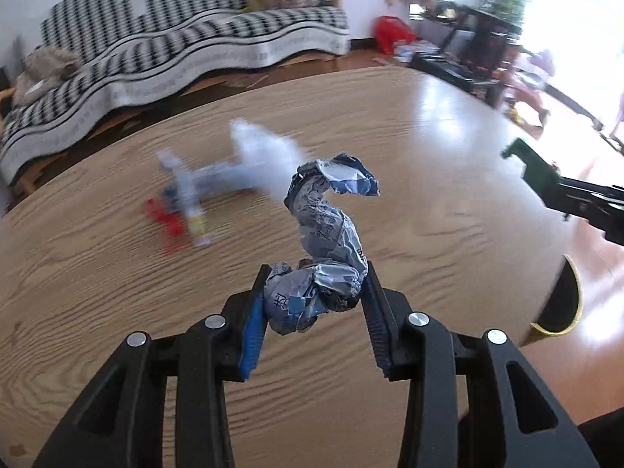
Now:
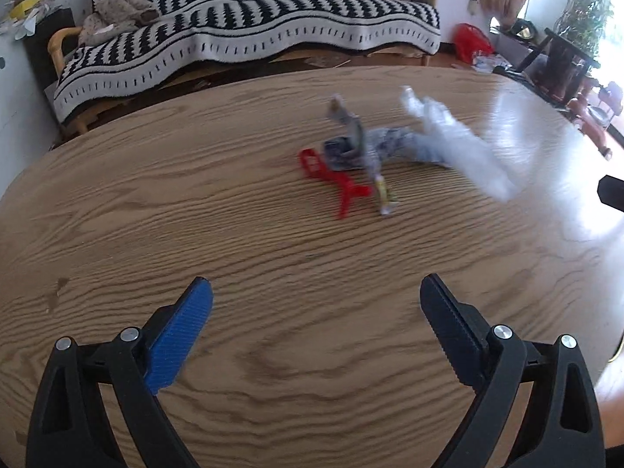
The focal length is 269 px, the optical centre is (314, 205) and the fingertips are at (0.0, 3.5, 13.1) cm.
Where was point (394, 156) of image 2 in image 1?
[215, 190]
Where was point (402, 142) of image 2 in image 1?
[219, 176]
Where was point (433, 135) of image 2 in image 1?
[246, 165]
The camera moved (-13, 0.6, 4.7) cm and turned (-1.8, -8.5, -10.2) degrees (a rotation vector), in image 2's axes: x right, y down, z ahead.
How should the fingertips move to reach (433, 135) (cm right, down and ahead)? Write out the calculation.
In image 1: (246, 165)
Lens distortion: too large to triangulate
Estimated depth ≈ 22.0 cm
Right of the camera ≈ 10.8 cm
Down from the camera ≈ -6.2 cm
Offset = (right, down, depth) - fingertips = (10.8, -6.2, 22.0) - (0.0, 3.5, 13.1) = (10.8, -9.7, 8.9) cm
Between the fingers? no
